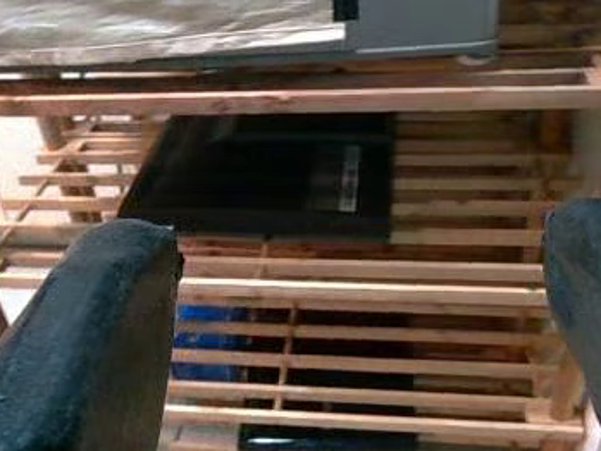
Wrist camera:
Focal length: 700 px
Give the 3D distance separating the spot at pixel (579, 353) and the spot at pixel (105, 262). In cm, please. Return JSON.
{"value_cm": 6.4}
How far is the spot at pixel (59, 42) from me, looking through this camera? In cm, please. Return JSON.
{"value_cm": 50.4}
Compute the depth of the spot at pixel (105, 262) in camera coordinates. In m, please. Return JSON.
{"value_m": 0.079}
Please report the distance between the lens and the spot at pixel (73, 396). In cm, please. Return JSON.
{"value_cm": 6.3}
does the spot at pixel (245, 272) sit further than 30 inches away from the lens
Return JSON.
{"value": false}
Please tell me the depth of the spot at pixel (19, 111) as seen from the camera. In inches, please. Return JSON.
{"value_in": 21.0}
